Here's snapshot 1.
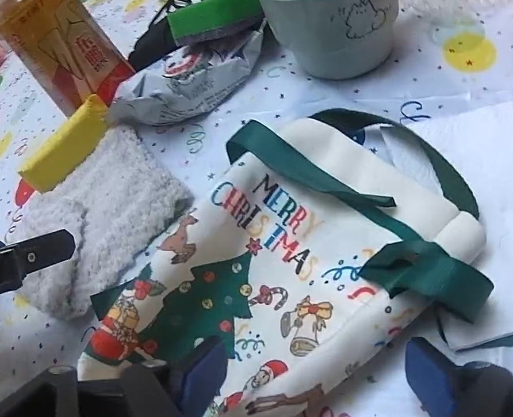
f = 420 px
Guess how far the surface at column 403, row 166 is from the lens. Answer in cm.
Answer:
21.4 cm
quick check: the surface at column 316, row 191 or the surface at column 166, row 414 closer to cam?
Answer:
The surface at column 166, row 414
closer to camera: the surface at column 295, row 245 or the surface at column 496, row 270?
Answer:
The surface at column 496, row 270
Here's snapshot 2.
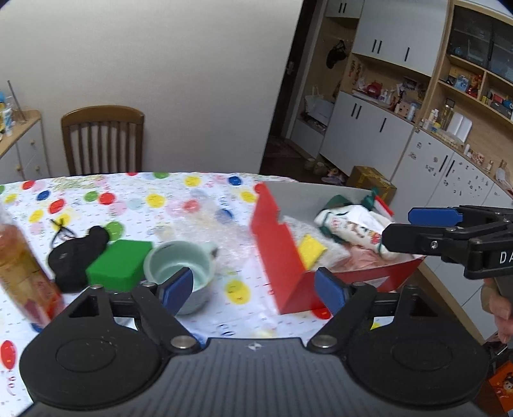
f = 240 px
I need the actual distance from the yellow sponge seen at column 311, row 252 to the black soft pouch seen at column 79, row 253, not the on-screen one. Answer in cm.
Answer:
38.8 cm
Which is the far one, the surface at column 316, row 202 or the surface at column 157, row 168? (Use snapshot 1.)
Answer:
The surface at column 157, row 168
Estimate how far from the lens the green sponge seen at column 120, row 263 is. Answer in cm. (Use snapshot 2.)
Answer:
27.8 cm
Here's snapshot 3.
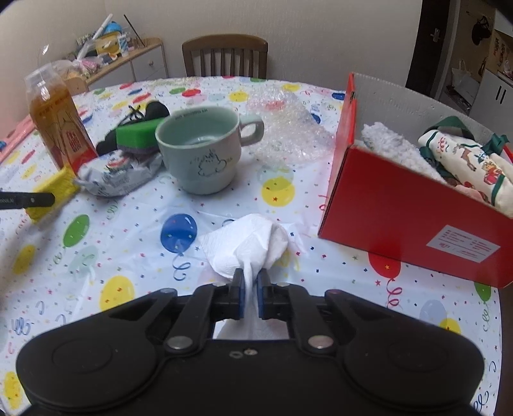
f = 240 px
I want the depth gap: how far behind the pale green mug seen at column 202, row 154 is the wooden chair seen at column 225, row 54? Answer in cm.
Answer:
77.6 cm
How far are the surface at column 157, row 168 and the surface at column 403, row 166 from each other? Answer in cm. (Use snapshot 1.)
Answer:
15.8 cm
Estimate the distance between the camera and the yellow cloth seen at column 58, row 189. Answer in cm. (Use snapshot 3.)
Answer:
24.6 cm
